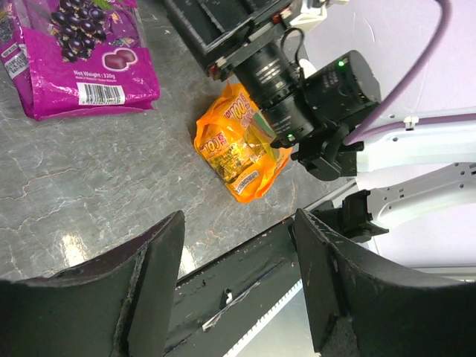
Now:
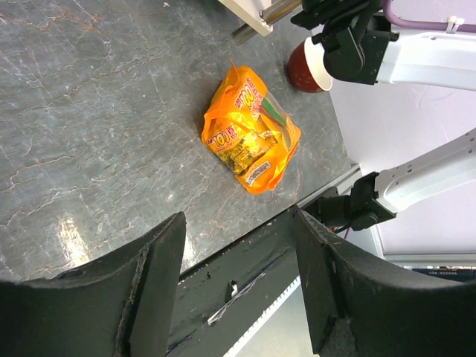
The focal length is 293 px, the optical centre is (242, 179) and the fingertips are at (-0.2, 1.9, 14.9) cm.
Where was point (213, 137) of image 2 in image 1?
[205, 144]
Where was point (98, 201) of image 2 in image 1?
[101, 209]
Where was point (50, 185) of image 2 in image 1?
[57, 194]
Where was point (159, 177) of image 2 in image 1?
[158, 188]
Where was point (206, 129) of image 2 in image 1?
[198, 136]
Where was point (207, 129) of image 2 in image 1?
[199, 136]
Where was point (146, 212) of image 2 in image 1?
[145, 221]
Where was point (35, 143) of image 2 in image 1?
[45, 157]
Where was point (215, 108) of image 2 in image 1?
[207, 116]
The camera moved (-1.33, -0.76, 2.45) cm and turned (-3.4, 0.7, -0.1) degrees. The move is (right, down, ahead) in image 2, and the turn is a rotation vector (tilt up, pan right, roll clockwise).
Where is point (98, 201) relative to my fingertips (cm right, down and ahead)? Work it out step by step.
In image 1: (101, 209)
Lens distortion: small, but there's too little parallax to triangulate reliably
Depth by eye ≈ 29.2 cm
Right of the camera = (x − centre x) × depth / focal length = (98 − 242) × 29.2 / 293 = -14.4 cm
Down from the camera = (y − centre y) × depth / focal length = (201 − 179) × 29.2 / 293 = 2.2 cm
From the fingertips = (right, down, depth) − fingertips = (-14.4, 2.2, 29.2) − (-0.2, 1.9, 14.9) = (-14.2, 0.3, 14.3) cm
Between the fingers? no
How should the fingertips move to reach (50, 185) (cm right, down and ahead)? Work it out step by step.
In image 1: (57, 194)
Lens distortion: small
With the camera's turn undone = (57, 194) rotated by (3.4, -0.7, 0.1) degrees = (52, 176)
Disparity in y = 176 − 185 = -9 px, too small to triangulate
Depth by eye ≈ 26.3 cm
Right of the camera ≈ -17.5 cm
Down from the camera ≈ 0.5 cm
From the fingertips = (right, down, depth) − fingertips = (-17.5, 0.5, 26.3) − (-0.2, 1.9, 14.9) = (-17.3, -1.4, 11.4) cm
Between the fingers? no
